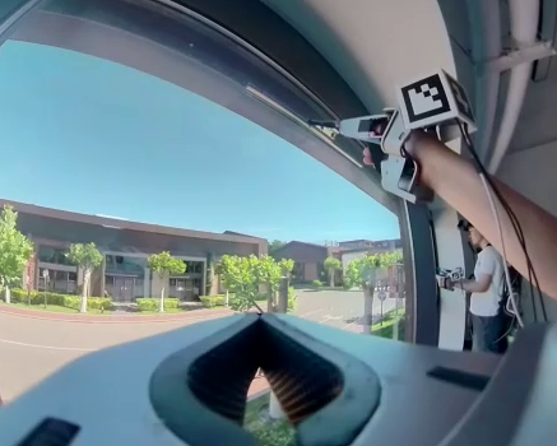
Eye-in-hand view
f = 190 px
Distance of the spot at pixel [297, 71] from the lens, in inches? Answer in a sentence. Measured from the camera, the spot at pixel [297, 71] is 15.4 inches away.
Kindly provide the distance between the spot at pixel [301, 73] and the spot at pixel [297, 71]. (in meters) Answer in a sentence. The actual distance between the spot at pixel [301, 73] and the spot at pixel [297, 71] is close to 0.012 meters.
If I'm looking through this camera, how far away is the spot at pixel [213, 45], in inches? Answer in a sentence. From the lens, the spot at pixel [213, 45] is about 11.9 inches away.
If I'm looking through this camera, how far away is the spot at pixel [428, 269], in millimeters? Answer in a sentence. The range from the camera to the spot at pixel [428, 269] is 1054 millimeters.
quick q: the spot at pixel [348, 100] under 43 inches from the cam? yep
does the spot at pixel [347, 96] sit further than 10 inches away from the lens yep
